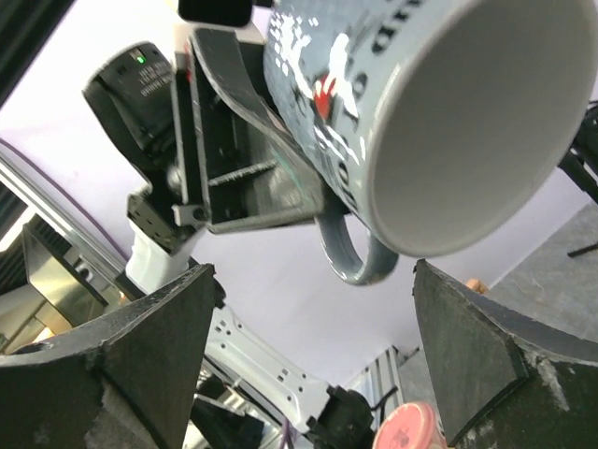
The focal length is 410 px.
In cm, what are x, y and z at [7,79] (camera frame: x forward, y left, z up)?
(234.2, 164.0, 82.1)

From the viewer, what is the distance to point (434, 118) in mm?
90

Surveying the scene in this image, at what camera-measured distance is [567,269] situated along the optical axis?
579 millimetres

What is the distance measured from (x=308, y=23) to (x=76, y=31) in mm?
869

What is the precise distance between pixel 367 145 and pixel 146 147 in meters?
0.227

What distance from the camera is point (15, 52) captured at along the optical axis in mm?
2291

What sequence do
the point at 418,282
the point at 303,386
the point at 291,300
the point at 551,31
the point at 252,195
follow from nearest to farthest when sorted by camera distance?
the point at 551,31 < the point at 418,282 < the point at 252,195 < the point at 303,386 < the point at 291,300

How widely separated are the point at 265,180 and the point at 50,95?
84.1 cm

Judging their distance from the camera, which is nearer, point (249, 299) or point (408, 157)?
point (408, 157)

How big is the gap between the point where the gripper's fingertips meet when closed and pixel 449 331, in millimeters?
57

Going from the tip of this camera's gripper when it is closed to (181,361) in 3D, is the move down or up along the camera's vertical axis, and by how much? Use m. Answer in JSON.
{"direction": "down", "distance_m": 0.021}

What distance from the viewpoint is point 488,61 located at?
86 mm

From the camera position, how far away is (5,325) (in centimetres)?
382.2

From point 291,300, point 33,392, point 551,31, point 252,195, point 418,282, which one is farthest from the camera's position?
point 291,300

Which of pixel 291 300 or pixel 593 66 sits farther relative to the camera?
pixel 291 300

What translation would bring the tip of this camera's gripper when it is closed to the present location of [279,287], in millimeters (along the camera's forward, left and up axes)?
(689, 44, -113)

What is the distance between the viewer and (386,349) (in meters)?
0.846

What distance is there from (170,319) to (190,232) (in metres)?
0.254

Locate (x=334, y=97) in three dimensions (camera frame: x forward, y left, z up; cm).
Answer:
(8.8, -0.8, 2.8)

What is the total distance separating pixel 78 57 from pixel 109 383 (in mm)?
897

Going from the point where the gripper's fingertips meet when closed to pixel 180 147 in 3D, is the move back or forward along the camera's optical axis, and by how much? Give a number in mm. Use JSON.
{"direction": "forward", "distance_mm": 62}

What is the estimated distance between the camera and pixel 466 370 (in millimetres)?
95

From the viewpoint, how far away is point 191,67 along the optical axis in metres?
0.204

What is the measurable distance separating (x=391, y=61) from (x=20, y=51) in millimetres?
2881

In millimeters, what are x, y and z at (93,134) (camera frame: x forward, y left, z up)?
(832, 413, 182)

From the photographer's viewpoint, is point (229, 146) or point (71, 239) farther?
point (71, 239)

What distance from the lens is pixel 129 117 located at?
0.263 meters
